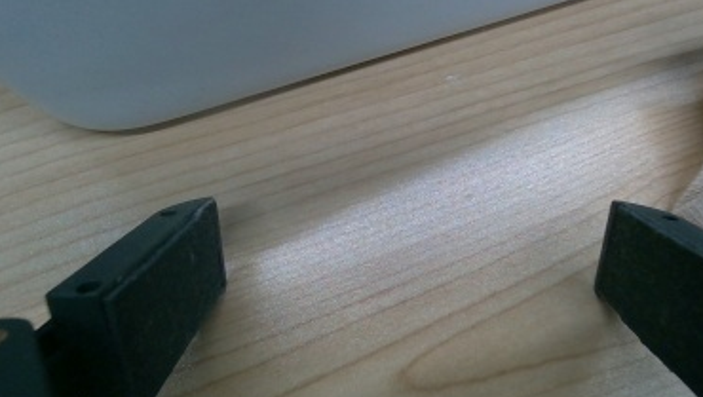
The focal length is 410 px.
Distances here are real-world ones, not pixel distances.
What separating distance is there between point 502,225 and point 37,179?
0.413 ft

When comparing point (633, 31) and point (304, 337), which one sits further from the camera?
point (633, 31)

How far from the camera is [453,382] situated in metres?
0.09

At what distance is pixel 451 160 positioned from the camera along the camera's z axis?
0.373 ft

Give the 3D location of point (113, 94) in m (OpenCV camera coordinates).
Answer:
(-0.060, -0.026, 0.106)

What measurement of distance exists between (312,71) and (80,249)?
7.7 centimetres

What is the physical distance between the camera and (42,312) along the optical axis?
100 millimetres

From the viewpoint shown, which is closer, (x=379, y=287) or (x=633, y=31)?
(x=379, y=287)

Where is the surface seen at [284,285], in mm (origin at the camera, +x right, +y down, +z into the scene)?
(-16, 21, 100)

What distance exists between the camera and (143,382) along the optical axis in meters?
0.07

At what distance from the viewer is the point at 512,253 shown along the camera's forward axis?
0.10m

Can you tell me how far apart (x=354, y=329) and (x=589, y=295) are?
57 mm

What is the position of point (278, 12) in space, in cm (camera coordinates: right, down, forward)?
(-1.7, -4.4, 9.8)

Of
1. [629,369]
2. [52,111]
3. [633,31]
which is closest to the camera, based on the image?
[629,369]

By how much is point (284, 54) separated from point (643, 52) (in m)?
0.12

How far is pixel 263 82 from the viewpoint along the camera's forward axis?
0.12m

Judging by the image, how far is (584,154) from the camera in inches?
4.44

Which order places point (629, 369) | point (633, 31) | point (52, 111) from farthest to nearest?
1. point (633, 31)
2. point (52, 111)
3. point (629, 369)

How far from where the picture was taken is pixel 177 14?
91 mm

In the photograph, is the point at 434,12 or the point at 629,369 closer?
the point at 629,369

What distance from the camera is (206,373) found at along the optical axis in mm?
93

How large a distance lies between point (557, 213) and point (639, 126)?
1.61 inches

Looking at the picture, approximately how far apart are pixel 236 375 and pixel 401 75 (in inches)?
3.72
